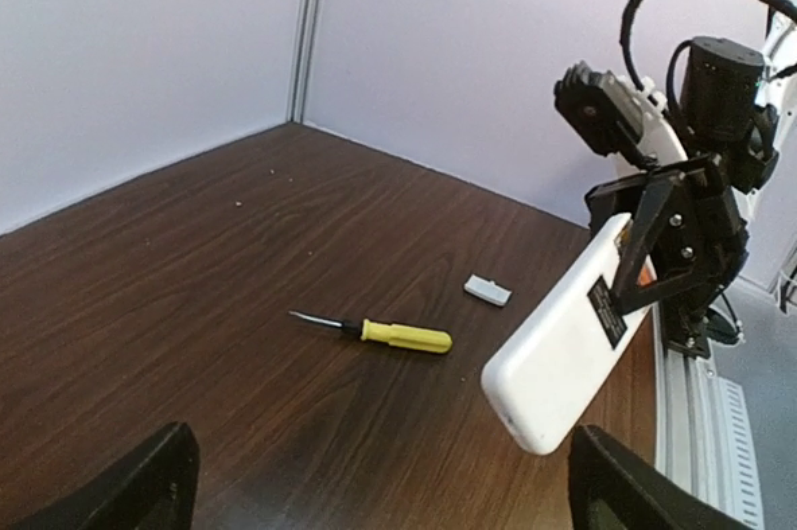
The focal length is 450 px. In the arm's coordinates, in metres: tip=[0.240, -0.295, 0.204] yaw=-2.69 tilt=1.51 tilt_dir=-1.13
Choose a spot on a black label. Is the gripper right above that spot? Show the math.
Black label: at (613, 322)
Going straight down, the gripper lands: below the picture
Offset right in the picture ≈ 0.121 m
Offset up in the picture ≈ 0.097 m
Picture right, in the arm's axes = (cos(yaw), sin(yaw)) = (cos(-2.69), sin(-2.69)) = (-0.900, -0.436)
Picture up, in the arm's axes = (-sin(yaw), cos(yaw)) = (0.436, -0.900)
Move = offset right × picture right + offset up × picture up = 0.121 × (-0.900, -0.436) + 0.097 × (0.436, -0.900) = (-0.067, -0.140) m
Target = tip + move = (0.240, -0.295) + (-0.067, -0.140) = (0.173, -0.435) m
Distance to move = √((-0.067)² + (-0.140)²) = 0.155 m
Lined up (within 0.02 m)? 0.155 ≥ 0.02, so no
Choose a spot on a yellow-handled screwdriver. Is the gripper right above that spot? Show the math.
Yellow-handled screwdriver: at (427, 341)
Going straight down, the gripper lands: below the picture
Offset right in the picture ≈ 0.073 m
Offset up in the picture ≈ 0.240 m
Picture right, in the arm's axes = (cos(yaw), sin(yaw)) = (cos(-2.69), sin(-2.69)) = (-0.900, -0.436)
Picture up, in the arm's axes = (-sin(yaw), cos(yaw)) = (0.436, -0.900)
Move = offset right × picture right + offset up × picture up = 0.073 × (-0.900, -0.436) + 0.240 × (0.436, -0.900) = (0.039, -0.248) m
Target = tip + move = (0.240, -0.295) + (0.039, -0.248) = (0.279, -0.543) m
Distance to move = √(0.039² + (-0.248)²) = 0.251 m
Lined up (within 0.02 m)? 0.251 ≥ 0.02, so no
